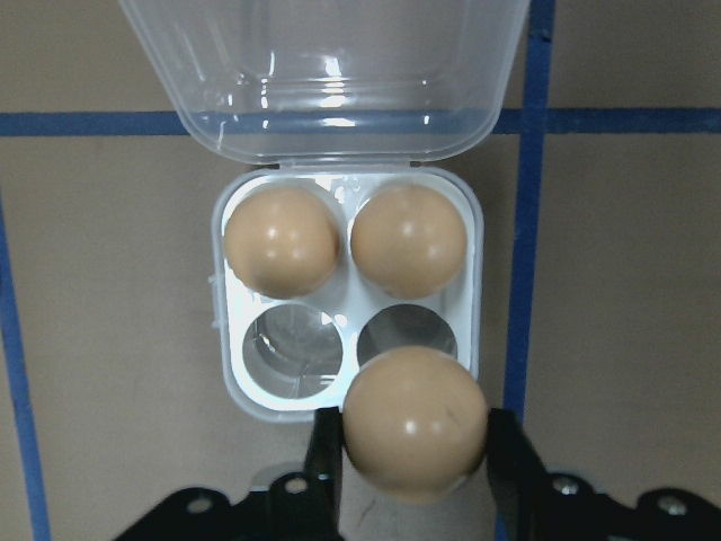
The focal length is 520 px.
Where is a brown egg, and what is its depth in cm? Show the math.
Position in the image: (414, 408)
Opposite edges: (362, 370), (467, 475)
Apparent size = √((467 − 362)² + (475 − 370)²) = 148 px
Real size ≈ 4.0 cm
Depth = focal length × real size / apparent size = 520 × 4.0 / 148 = 14.1 cm
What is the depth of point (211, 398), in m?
0.247
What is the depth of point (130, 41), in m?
0.215
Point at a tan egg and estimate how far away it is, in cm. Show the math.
Position in the image: (409, 231)
Opposite edges: (369, 200), (449, 281)
Apparent size = √((449 − 369)² + (281 − 200)²) = 114 px
Real size ≈ 3.9 cm
Depth = focal length × real size / apparent size = 520 × 3.9 / 114 = 17.8 cm
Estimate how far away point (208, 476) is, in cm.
25.6
